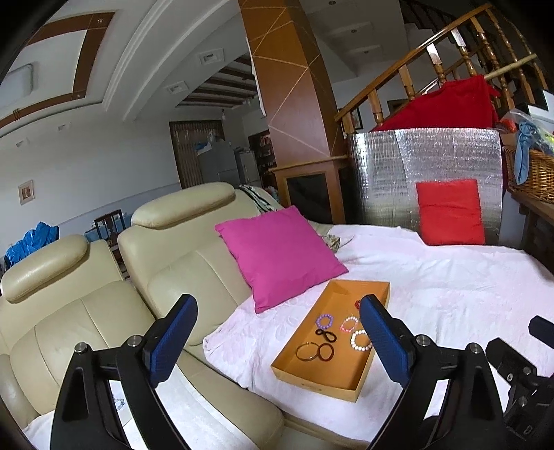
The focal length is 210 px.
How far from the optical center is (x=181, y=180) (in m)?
4.056

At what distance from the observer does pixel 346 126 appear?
1186 millimetres

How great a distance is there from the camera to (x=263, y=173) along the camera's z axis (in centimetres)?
519.4

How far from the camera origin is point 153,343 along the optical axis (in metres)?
0.073

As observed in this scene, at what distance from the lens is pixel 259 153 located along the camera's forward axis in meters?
5.110

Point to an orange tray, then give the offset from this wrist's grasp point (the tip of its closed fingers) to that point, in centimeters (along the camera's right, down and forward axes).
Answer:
(346, 380), offset (15.1, 27.2, 23.5)

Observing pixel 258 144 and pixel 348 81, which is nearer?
pixel 348 81

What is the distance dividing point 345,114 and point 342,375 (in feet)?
4.520

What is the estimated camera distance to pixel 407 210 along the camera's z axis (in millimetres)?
1127

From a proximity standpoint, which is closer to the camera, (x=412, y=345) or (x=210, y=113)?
(x=412, y=345)

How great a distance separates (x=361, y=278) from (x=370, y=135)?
86.7 centimetres

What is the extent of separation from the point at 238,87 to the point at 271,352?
4.343 meters

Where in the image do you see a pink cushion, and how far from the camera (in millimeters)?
[280,252], 752 millimeters

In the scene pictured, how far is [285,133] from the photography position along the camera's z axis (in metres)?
1.182

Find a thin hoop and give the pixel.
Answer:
(306, 351)

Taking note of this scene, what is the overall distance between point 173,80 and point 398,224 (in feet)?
11.364

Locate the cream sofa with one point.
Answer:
[87, 311]

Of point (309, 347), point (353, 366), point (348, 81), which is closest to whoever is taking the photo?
point (353, 366)

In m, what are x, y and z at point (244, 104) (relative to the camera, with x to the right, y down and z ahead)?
(-0.771, -3.270, 4.409)

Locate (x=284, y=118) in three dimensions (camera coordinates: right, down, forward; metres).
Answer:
(0.048, -0.722, 1.145)

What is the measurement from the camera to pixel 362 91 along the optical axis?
1.019 meters

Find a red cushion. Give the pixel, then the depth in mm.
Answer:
[450,213], 838 mm
